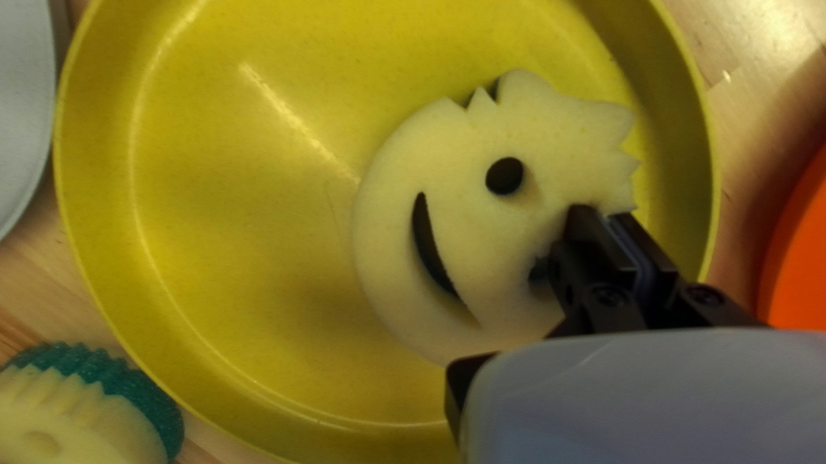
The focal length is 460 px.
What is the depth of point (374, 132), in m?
0.184
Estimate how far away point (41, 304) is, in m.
0.228
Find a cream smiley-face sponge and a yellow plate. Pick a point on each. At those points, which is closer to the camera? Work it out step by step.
Cream smiley-face sponge: pixel (456, 154), depth ~ 15.8 cm
Yellow plate: pixel (216, 214), depth ~ 20.0 cm
Compare the depths: 15.8 < 20.0
Closer: cream smiley-face sponge
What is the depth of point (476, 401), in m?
0.075
